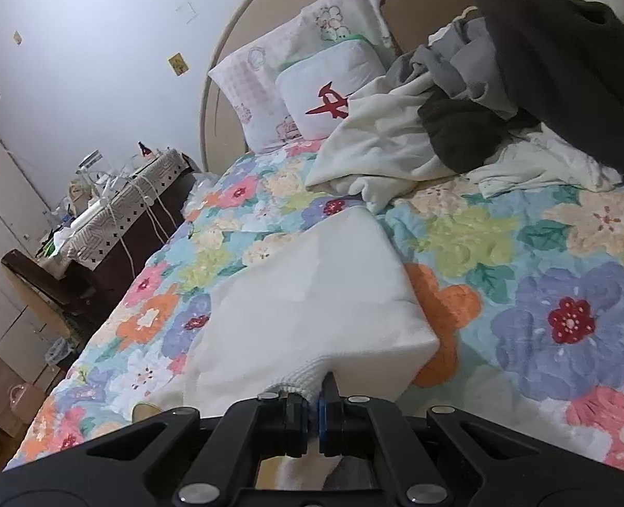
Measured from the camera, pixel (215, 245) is 87.2 cm away.
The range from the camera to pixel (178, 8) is 117.1 cm.
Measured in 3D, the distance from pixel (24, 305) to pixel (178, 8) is 240.6 cm.
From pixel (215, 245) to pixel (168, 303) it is 18.3 cm.
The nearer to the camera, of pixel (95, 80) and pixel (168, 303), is pixel (168, 303).
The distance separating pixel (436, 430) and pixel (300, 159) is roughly 97.4 cm.
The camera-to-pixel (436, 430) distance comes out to 7.8 cm.
